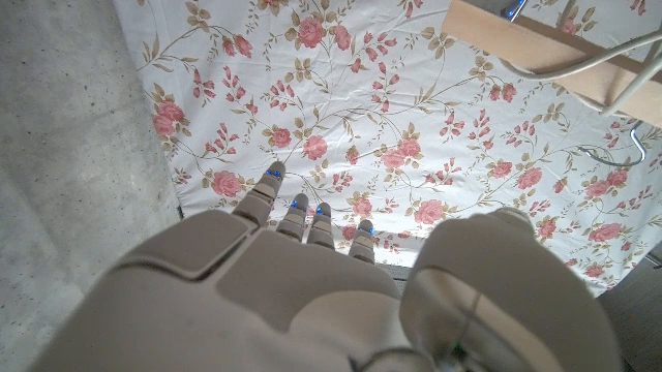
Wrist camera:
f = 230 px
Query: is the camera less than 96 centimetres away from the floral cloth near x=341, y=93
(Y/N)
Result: Y
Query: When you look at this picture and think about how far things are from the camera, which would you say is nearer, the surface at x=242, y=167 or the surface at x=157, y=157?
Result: surface at x=242, y=167
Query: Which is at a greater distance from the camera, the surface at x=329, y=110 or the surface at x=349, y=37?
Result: surface at x=329, y=110
